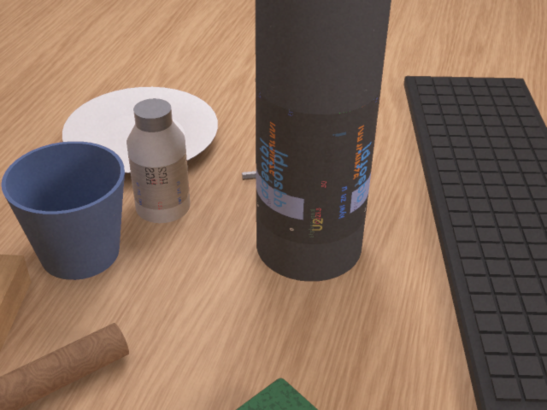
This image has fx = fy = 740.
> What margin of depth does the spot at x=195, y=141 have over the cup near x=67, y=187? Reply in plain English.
Approximately 10.5 cm.
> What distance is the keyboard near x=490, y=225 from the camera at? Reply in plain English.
60.9 cm.
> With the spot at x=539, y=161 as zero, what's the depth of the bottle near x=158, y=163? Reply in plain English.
My estimate is -9.0 cm.
